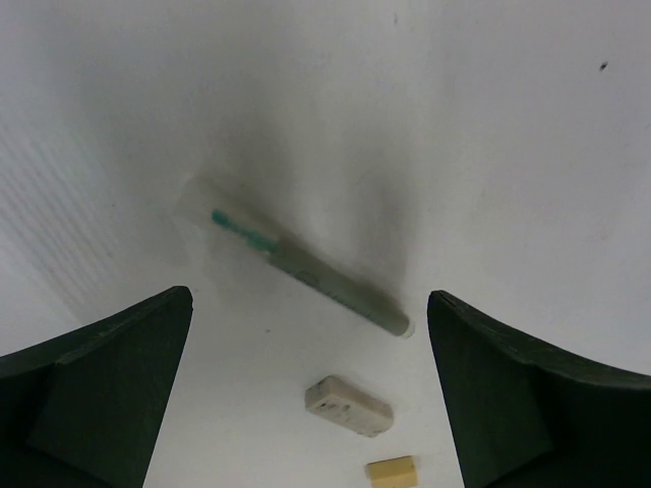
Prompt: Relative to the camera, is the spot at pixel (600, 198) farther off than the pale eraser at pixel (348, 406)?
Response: No.

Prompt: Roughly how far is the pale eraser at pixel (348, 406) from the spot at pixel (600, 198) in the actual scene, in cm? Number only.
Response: 15.4

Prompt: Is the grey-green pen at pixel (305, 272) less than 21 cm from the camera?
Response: Yes.

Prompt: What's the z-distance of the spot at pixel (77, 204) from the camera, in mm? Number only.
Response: 137

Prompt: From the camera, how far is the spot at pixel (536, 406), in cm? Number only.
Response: 7.3

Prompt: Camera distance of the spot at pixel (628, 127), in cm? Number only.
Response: 14.0

